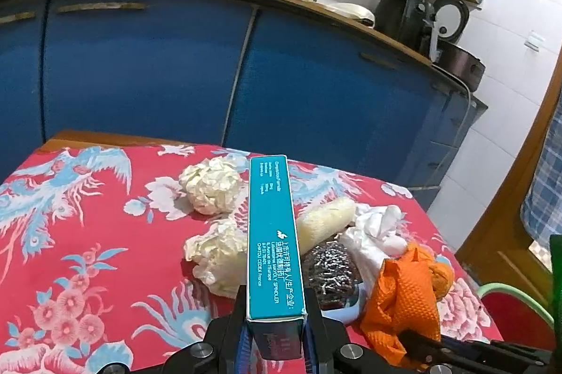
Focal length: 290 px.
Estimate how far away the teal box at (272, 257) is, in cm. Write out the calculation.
True size ≈ 1.8 cm
Endpoints: (247, 257), (299, 257)
Apparent size = 299 - 247 = 52 px
Distance = focal length · true size / apparent size = 290 · 1.8 / 52 = 10.0 cm
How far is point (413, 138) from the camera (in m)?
0.972
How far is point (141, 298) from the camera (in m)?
0.186
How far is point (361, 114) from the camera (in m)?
0.766
